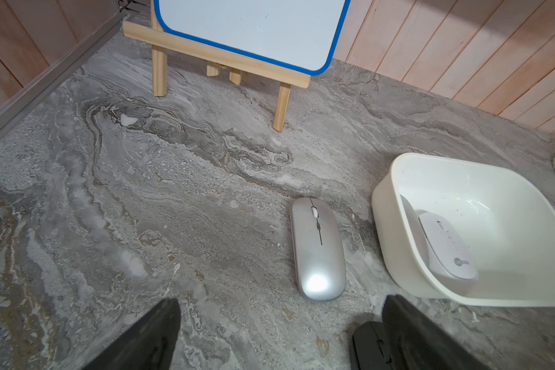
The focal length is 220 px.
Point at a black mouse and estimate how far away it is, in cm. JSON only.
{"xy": [369, 347], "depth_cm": 20.0}
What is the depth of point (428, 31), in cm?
43.0
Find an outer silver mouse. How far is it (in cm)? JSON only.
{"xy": [318, 246], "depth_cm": 23.1}
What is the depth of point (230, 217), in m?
0.251
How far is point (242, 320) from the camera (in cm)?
20.5
